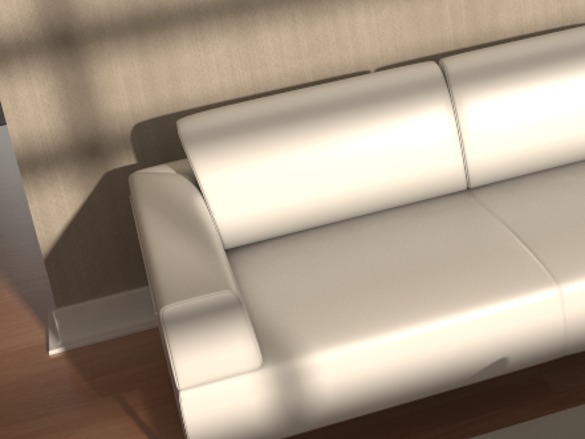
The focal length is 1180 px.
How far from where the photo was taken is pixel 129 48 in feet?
11.1

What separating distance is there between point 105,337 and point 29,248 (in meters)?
0.90

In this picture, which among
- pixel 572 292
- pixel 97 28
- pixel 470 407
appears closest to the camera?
pixel 572 292

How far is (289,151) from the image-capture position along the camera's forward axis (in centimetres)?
309

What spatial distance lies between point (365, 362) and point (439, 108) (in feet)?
2.76

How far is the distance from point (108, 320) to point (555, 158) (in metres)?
1.44

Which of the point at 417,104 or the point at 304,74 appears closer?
the point at 417,104

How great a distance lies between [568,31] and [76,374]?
1.72 m

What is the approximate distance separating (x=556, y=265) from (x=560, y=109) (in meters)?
0.63

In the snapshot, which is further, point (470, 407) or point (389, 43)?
point (389, 43)

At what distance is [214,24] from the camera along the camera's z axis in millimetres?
3411

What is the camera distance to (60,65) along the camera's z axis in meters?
3.37

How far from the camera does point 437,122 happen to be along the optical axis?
3.14 meters

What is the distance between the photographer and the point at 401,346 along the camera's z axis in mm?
2628

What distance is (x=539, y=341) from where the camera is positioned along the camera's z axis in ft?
8.85

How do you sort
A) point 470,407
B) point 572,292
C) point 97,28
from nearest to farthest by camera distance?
point 572,292
point 470,407
point 97,28

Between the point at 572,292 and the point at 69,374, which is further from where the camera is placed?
the point at 69,374

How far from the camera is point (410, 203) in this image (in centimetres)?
319

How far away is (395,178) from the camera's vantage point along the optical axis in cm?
315

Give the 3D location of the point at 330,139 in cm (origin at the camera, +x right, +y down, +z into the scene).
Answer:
(10, -21, 310)

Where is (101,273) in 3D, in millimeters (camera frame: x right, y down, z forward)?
(-572, 160, 3622)

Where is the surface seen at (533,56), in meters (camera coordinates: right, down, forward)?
(0.66, -0.45, 3.18)

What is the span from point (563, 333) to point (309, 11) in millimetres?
1289
